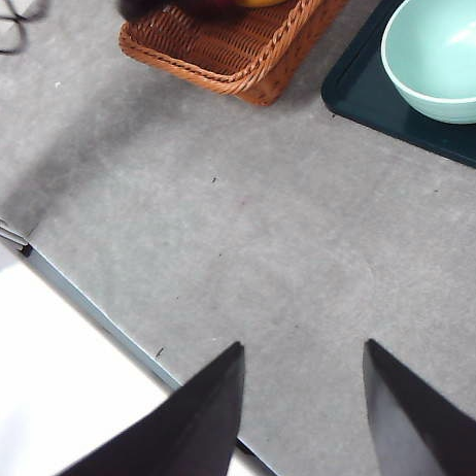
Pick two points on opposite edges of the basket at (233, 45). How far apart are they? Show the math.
True size ≈ 17.7 cm
Opposite edges: (124, 52), (308, 52)
Size in the image = 308 - 124 = 184 px
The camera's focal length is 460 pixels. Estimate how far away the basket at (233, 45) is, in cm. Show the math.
Depth = focal length · true size / size in the image = 460 · 17.7 / 184 = 44.2 cm
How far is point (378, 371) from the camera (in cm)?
10.2
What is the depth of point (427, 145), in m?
0.358
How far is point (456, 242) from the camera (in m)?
0.325
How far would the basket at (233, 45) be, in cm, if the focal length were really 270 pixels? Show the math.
Depth = focal length · true size / size in the image = 270 · 17.7 / 184 = 26.0 cm
